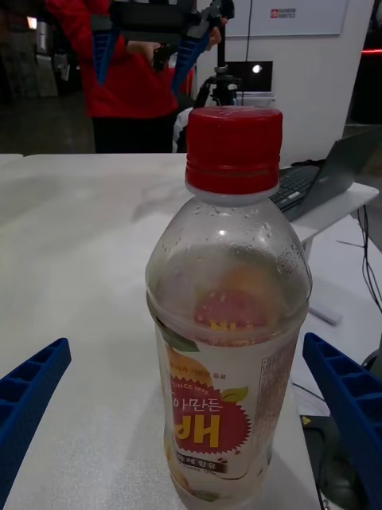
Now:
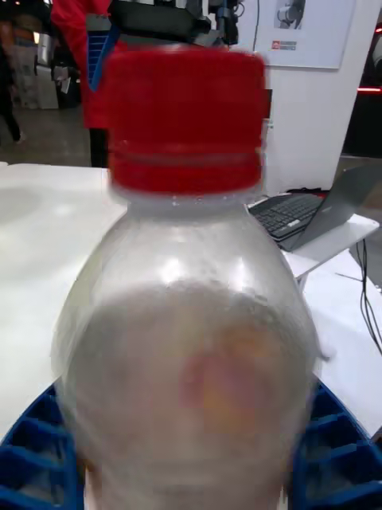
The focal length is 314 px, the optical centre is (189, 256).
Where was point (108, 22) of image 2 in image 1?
[109, 21]
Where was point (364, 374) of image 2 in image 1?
[370, 336]
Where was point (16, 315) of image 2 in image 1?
[56, 281]
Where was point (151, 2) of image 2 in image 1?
[146, 2]
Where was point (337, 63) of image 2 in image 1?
[338, 28]
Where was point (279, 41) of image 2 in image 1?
[278, 9]
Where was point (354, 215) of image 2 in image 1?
[354, 183]
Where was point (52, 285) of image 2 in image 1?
[81, 257]
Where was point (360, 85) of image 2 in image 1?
[364, 47]
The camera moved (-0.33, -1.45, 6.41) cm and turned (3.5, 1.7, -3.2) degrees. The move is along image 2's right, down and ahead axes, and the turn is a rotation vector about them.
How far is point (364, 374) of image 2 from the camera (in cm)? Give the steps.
In image 1: (370, 336)
Lens distortion: small
Corrected for the turn = (370, 336) rotated by (-3.5, -1.7, 3.2) degrees = (356, 365)
Disparity in y = 365 - 374 = -9 px, too small to triangulate
Depth ~ 127.2 cm
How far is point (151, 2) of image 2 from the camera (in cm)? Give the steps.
In image 1: (146, 2)
Lens distortion: small
Corrected for the turn = (146, 2) rotated by (-3.5, -1.7, 3.2) degrees = (152, 29)
Disparity in y = 29 - 2 = 27 px
Pixels from centre = 29 - 256 = -227 px
Depth = (focal length * move down - pixels from centre * move ahead) / disparity = (314 * (-1.45) - (-227) * 6.41) / 27 = (-455.3 - (-1455.07)) / 27 = 999.77 / 27 = 37.0 cm
